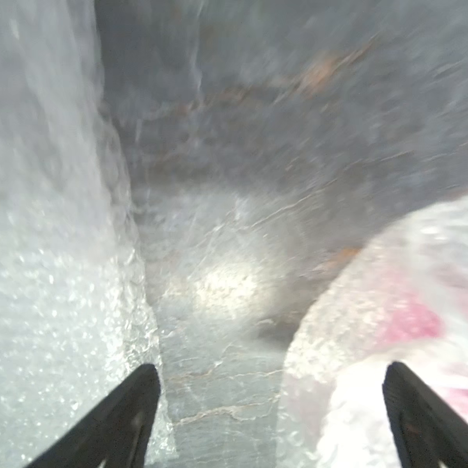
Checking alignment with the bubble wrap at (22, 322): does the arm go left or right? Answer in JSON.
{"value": "left"}
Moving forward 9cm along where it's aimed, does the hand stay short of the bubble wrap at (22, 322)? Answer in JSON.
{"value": false}
